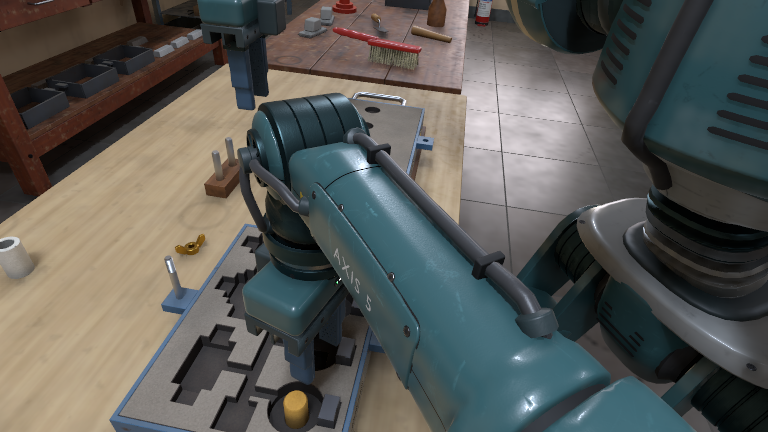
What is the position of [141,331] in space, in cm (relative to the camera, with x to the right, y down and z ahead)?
(-28.9, 13.8, 52.9)

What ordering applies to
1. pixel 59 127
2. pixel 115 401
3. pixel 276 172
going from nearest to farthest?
pixel 276 172 < pixel 115 401 < pixel 59 127

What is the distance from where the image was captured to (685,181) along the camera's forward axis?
372 mm

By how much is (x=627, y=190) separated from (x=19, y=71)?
3.387 metres

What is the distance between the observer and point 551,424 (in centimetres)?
12.2

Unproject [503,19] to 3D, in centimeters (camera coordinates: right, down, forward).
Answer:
(138.5, -227.7, 514.8)

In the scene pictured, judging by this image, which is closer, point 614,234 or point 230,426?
point 230,426

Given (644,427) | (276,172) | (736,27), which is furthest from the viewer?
(736,27)

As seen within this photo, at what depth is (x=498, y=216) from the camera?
6.959 ft

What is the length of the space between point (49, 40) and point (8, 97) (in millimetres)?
1243

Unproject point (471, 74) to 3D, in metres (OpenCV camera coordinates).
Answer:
(0.723, -1.170, 3.672)

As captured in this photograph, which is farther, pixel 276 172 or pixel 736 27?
pixel 736 27

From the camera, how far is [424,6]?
192.4 centimetres

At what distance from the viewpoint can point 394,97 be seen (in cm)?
99.6

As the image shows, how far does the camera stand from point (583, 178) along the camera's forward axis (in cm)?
246.1

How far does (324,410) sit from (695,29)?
16.11 inches

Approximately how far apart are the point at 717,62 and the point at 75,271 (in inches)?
28.45

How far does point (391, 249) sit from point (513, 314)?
0.053 meters

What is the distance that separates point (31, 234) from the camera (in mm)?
647

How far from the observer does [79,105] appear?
2178mm

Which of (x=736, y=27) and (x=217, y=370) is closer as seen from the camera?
(x=736, y=27)

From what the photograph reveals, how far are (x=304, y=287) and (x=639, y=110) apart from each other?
272mm

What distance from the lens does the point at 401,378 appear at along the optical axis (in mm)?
173
